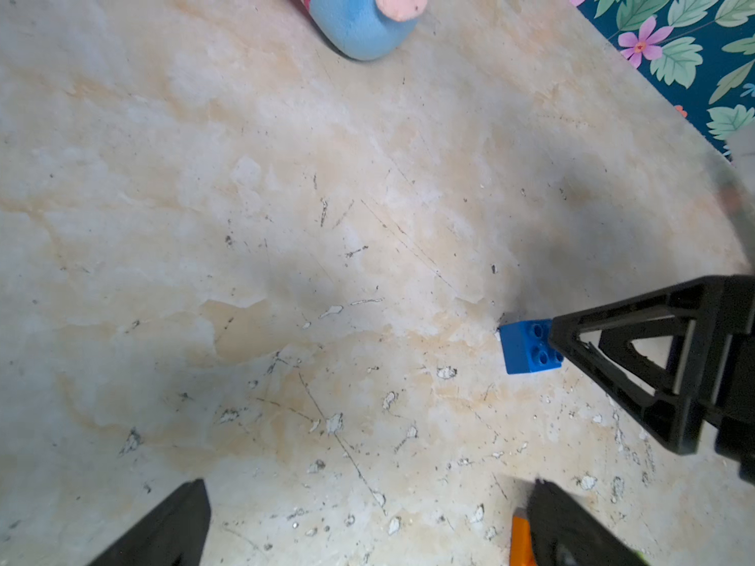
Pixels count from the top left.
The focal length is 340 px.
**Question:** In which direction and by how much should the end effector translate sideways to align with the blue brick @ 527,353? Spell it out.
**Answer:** Ten centimetres to the right.

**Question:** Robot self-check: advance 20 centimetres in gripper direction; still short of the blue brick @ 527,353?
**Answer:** No.

